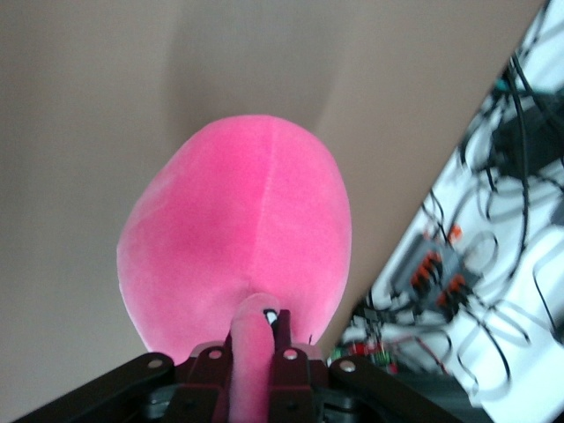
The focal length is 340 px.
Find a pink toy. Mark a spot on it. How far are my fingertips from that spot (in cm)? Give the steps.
Where the fingertips would meet: pixel (263, 344), depth ≈ 16.4 cm
Pink toy: pixel (238, 233), depth ≈ 15.2 cm
Forward = object depth − fingertip depth = 15.2 − 16.4 = -1.2 cm
Right of the fingertips ≈ -1.0 cm
Down from the fingertips ≈ -5.4 cm
Distance = √(forward² + right² + down²) = √((-1.2)² + (-1.0)² + (-5.4)²) = 5.6 cm
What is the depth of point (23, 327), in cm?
42.8
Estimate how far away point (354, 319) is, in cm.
54.4
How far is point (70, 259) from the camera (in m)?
0.398
